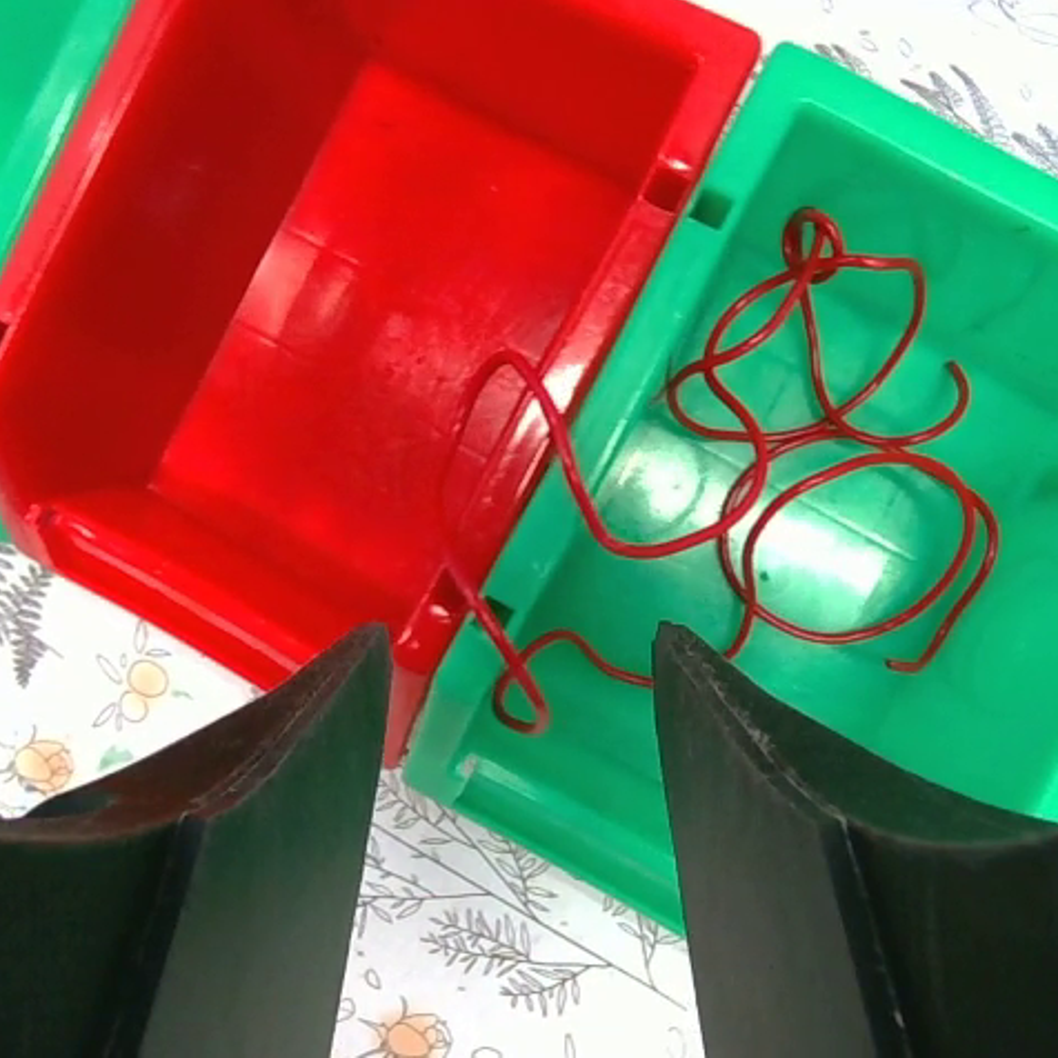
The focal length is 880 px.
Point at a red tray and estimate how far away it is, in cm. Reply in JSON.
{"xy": [316, 201], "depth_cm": 25.2}
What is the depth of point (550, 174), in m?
0.246
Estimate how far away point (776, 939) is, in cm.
7.6
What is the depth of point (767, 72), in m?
0.164
